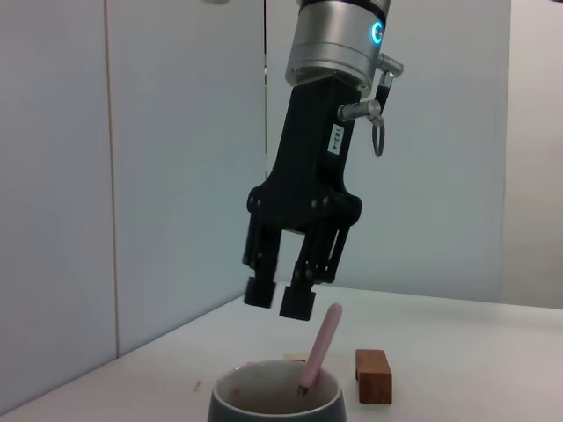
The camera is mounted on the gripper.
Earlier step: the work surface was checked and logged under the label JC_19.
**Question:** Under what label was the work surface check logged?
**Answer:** The work surface check was logged under the label JC_19.

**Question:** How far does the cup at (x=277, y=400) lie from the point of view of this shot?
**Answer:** Around 14.2 inches.

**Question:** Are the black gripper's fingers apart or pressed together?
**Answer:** The gripper's fingers are apart.

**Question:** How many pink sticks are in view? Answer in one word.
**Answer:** One

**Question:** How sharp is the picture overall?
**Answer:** Slightly soft and grainy

